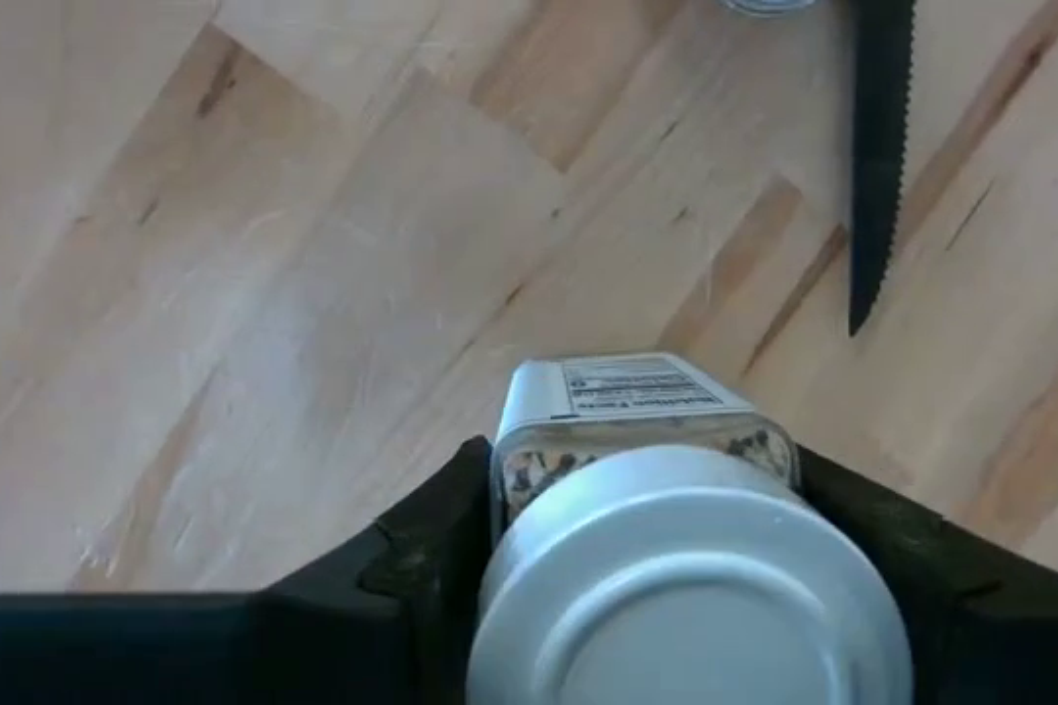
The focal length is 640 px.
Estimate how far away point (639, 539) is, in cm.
6.2
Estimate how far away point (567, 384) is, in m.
0.124
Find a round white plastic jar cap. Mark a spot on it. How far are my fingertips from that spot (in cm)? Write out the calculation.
Where the fingertips would meet: at (629, 468), depth: about 11.0 cm
Round white plastic jar cap: at (676, 590), depth: about 6.2 cm
Forward = object depth - fingertip depth = 6.2 - 11.0 = -4.8 cm
Right of the fingertips: about 0.0 cm
Down from the fingertips: about 0.4 cm
Straight-line distance = sqrt(forward^2 + right^2 + down^2) = sqrt((-4.8)^2 + 0.0^2 + 0.4^2) = 4.8 cm
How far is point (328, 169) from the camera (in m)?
0.150
